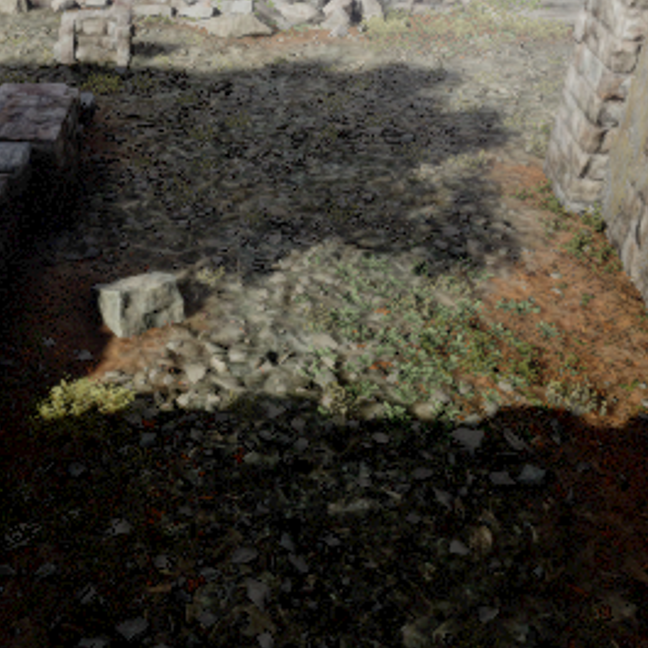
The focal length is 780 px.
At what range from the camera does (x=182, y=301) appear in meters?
7.70

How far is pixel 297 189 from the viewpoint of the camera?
33.3ft

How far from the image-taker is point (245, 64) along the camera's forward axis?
46.2 feet

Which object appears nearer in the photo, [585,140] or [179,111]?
[585,140]

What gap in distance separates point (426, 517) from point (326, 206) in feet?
15.7

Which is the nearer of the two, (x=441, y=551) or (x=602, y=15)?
(x=441, y=551)

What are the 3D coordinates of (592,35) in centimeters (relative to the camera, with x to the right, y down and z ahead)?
(317, -347, 949)

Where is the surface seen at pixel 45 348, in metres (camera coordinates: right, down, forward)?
(-2.65, 0.23, 7.19)

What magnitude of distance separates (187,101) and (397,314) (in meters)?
6.21

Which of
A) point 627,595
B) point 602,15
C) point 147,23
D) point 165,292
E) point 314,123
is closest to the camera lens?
point 627,595

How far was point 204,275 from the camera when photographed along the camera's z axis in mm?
8358

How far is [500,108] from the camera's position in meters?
13.0

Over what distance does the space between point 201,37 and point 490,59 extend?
567cm

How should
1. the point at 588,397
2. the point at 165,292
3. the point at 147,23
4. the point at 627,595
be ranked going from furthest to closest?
the point at 147,23, the point at 165,292, the point at 588,397, the point at 627,595

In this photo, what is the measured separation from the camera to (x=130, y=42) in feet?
44.8

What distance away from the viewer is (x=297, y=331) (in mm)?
7744

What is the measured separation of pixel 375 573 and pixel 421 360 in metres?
2.41

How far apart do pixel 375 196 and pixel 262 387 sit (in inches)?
156

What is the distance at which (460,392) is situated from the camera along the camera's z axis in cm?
718

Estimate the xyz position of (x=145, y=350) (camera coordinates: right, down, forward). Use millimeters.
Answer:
(-1710, 245, 7321)

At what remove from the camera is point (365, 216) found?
968cm

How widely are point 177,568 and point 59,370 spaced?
2391 mm

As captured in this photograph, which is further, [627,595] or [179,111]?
[179,111]
